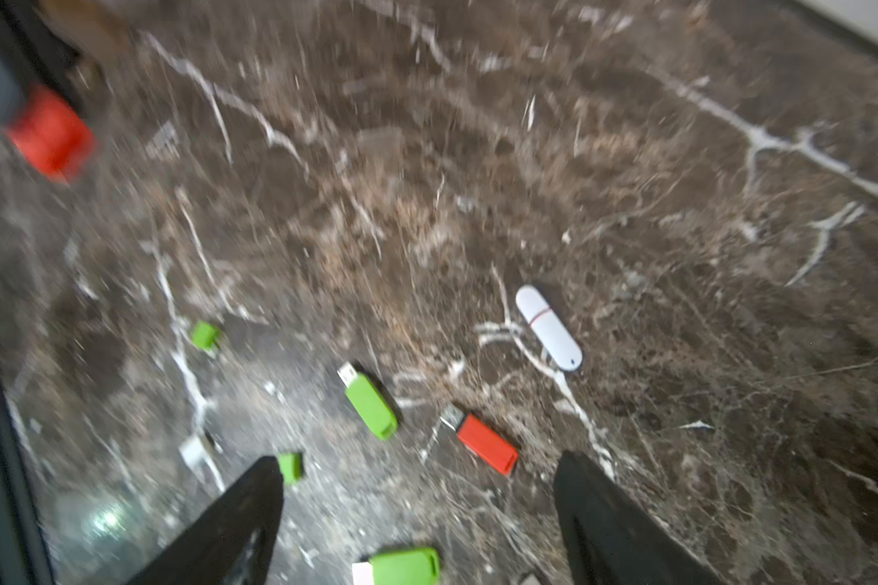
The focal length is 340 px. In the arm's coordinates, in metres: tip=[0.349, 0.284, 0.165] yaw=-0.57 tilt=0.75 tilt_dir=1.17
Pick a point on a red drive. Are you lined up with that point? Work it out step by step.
Red drive: pixel (478, 436)
Going straight down, the gripper lands at: (458, 417)
Gap right in the image ~ 0.014 m
Gap up in the image ~ -0.010 m
Image right, in the arm's axes = (cos(yaw), sin(yaw)) = (cos(-0.57), sin(-0.57)) = (0.842, -0.540)
Image up, in the arm's axes = (-sin(yaw), cos(yaw)) = (0.540, 0.842)
Move = gap right * image right + gap up * image up = 0.014 * (0.842, -0.540) + (-0.010) * (0.540, 0.842) = (0.006, -0.016) m
Goal = tip + move = (0.349, 0.284) + (0.006, -0.016) = (0.355, 0.268) m
Length of the move = sqrt(0.006**2 + (-0.016)**2) = 0.017 m
Lined up (within 0.02 m)? 0.017 < 0.02, so yes
